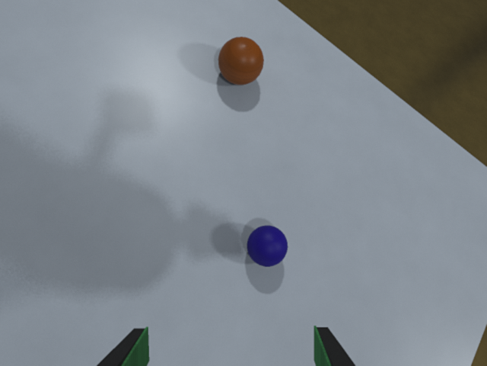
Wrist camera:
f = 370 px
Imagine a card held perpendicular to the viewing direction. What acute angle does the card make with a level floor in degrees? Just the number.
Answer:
25
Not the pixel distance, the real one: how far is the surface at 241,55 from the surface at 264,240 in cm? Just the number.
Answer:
15.1
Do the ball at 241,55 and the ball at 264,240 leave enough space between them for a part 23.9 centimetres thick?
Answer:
no
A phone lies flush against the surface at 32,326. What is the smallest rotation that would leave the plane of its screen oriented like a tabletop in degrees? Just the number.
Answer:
0
